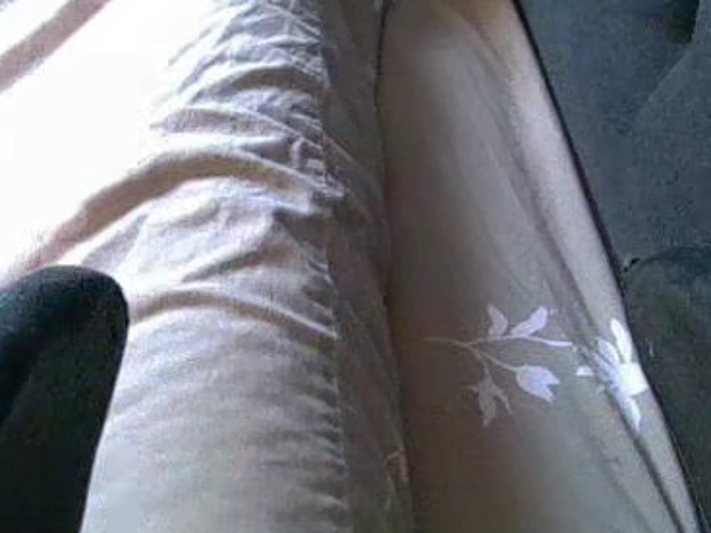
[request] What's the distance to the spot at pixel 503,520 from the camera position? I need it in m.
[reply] 0.350 meters.
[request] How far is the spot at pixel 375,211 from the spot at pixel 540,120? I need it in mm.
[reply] 193 millimeters.
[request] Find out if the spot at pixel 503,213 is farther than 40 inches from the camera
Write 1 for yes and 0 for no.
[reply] 0
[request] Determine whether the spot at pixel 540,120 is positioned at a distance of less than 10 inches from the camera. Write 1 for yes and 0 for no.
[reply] 0
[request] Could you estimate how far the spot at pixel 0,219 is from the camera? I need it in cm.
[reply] 35.5 centimeters.
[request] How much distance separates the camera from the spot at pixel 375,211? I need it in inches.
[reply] 16.1 inches.
